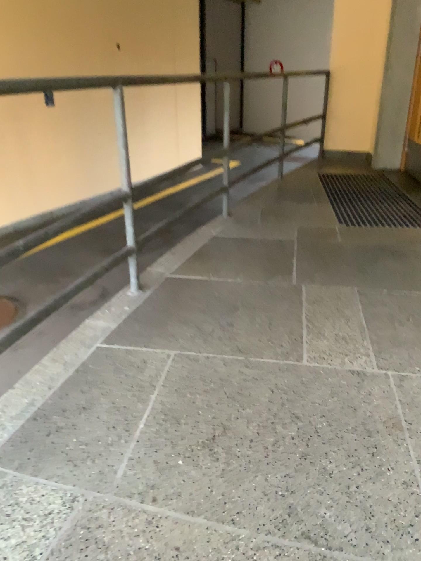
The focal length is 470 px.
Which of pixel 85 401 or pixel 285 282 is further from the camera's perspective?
pixel 285 282

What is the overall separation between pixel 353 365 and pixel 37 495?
3.52 ft

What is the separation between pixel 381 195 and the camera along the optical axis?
3.92m

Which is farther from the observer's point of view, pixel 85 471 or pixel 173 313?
pixel 173 313

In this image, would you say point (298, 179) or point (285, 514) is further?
point (298, 179)

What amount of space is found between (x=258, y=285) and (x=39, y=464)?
1.31m

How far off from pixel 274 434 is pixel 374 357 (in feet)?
1.86

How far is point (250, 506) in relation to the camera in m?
1.11

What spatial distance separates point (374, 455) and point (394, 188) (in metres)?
3.31

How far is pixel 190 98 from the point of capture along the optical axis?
2484 mm

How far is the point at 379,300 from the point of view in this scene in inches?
83.0

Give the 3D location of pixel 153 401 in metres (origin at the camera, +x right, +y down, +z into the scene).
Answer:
(-0.18, 0.40, 1.48)

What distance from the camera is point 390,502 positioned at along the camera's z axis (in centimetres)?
112

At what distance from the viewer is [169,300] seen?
2.12 meters

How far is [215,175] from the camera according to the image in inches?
118

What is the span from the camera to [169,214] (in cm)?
250

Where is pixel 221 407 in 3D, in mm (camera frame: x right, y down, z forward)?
(37, 411, 1449)

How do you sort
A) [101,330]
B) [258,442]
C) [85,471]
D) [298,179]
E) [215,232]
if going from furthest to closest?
1. [298,179]
2. [215,232]
3. [101,330]
4. [258,442]
5. [85,471]

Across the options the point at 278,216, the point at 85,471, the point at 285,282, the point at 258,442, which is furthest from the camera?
the point at 278,216

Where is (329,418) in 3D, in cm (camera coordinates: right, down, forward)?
(35, 43, 140)

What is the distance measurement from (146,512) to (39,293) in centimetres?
368

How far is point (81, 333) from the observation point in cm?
187

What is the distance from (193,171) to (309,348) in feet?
4.41
